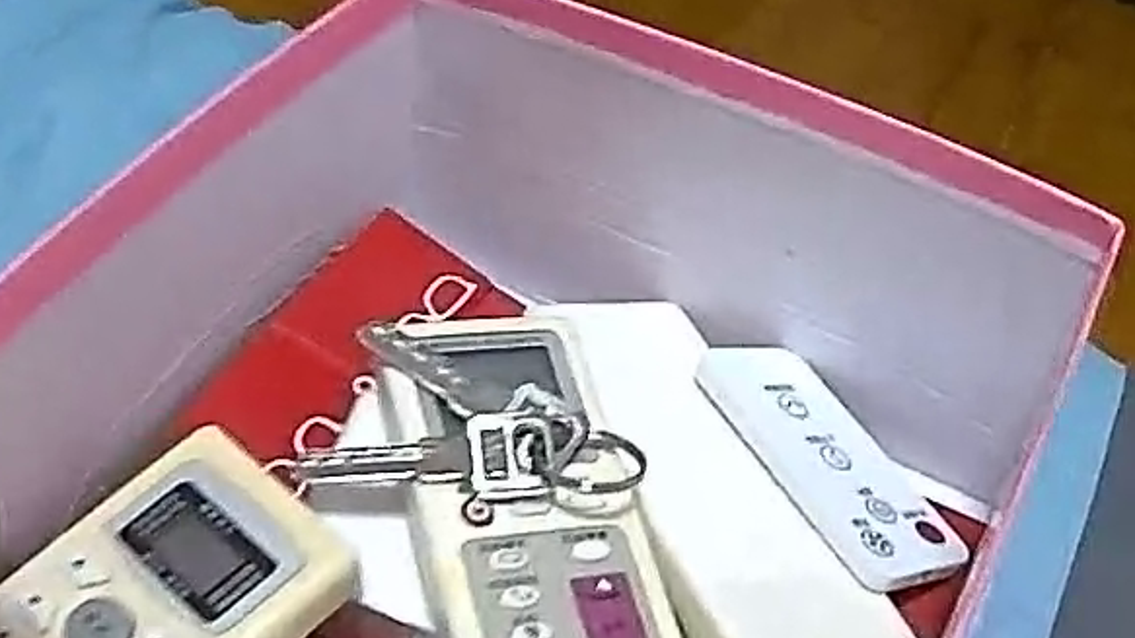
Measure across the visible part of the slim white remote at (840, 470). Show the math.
True span ≈ 8.4 cm
Opposite edges: (738, 346), (930, 581)
Apparent span = √((930 - 738)² + (581 - 346)²) = 303 px
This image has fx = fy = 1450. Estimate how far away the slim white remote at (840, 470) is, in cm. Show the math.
Distance from the camera = focal length · true span / apparent span = 1450 · 8.4 / 303 = 40.2 cm
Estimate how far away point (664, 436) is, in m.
0.380
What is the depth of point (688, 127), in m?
0.368
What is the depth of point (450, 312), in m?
0.396
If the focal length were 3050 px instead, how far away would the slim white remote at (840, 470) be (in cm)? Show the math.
Distance from the camera = focal length · true span / apparent span = 3050 · 8.4 / 303 = 84.6 cm
